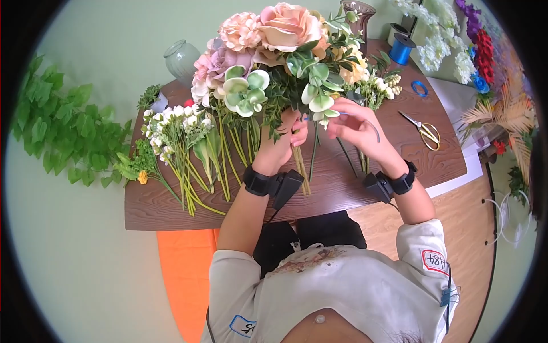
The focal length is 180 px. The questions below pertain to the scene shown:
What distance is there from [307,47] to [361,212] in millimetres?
1112

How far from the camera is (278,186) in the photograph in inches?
11.17

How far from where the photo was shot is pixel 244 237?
29.2cm

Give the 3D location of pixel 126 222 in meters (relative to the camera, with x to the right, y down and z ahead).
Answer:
(-0.554, 0.174, 0.461)

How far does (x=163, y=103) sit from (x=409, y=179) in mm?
756

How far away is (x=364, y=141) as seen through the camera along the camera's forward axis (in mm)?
212

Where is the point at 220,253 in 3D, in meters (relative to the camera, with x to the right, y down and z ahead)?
(-0.100, 0.141, 0.285)

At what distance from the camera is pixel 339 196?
0.37m

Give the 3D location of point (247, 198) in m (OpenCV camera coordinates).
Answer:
(-0.046, 0.037, 0.280)

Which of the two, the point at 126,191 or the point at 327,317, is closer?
the point at 327,317

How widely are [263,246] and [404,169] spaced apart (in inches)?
26.24

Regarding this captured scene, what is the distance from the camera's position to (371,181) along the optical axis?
0.27m

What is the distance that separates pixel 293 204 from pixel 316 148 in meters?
0.14

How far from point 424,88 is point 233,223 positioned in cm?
70.4

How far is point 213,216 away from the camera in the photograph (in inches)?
15.88

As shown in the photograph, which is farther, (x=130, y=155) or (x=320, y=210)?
(x=130, y=155)

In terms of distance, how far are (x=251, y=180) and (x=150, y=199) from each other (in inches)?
16.48

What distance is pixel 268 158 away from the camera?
253mm

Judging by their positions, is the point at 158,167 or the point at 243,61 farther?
the point at 158,167

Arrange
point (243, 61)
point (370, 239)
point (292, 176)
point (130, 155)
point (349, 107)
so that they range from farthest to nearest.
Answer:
point (370, 239) → point (130, 155) → point (292, 176) → point (349, 107) → point (243, 61)

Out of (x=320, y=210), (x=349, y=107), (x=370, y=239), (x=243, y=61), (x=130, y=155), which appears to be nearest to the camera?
(x=243, y=61)

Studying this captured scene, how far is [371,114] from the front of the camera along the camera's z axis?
8.06 inches

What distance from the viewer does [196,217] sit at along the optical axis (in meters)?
0.41
